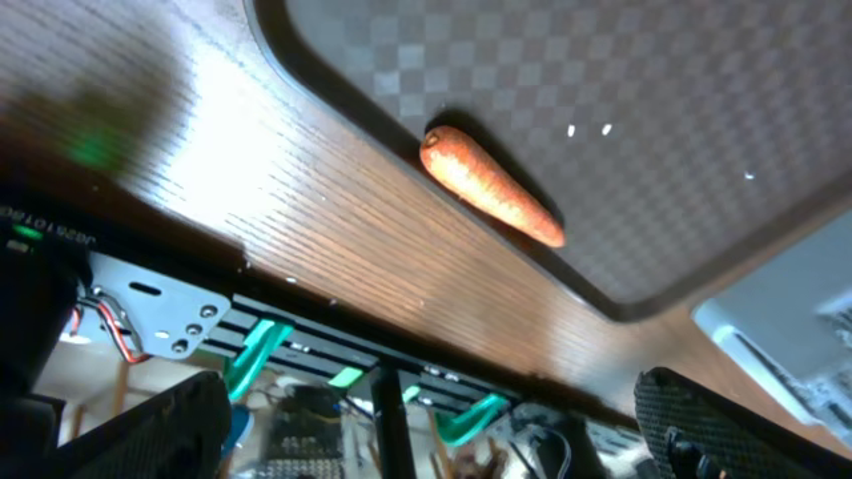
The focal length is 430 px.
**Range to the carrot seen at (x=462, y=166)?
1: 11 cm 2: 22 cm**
2

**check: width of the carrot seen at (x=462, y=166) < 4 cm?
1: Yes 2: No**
1

